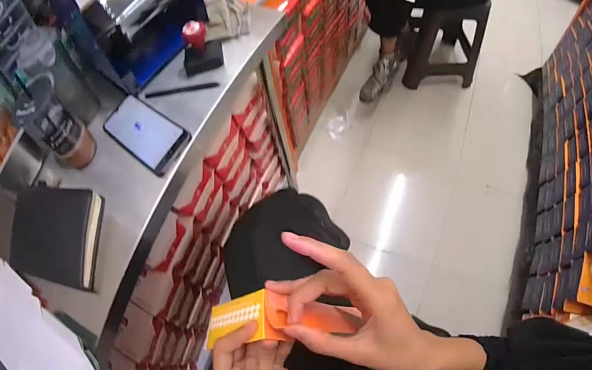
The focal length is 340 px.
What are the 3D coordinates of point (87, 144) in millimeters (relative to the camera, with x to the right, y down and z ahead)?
(-334, -52, 451)

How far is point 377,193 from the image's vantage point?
126.8 centimetres

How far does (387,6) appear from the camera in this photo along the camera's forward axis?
1.047 meters

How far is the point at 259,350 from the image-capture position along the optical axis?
25.2 cm

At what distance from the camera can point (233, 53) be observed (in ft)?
1.713

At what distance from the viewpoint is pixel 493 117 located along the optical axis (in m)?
1.379

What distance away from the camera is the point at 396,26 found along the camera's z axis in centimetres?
111.2

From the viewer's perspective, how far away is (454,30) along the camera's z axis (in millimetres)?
1560

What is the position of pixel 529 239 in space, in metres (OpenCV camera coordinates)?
(0.827, 0.218, 0.979)

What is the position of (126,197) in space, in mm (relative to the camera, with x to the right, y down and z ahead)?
(-247, 22, 439)

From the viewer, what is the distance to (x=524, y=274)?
937mm

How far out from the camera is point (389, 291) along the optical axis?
226mm

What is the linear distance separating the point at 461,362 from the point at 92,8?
2.068ft

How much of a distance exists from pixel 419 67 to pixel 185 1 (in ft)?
3.820
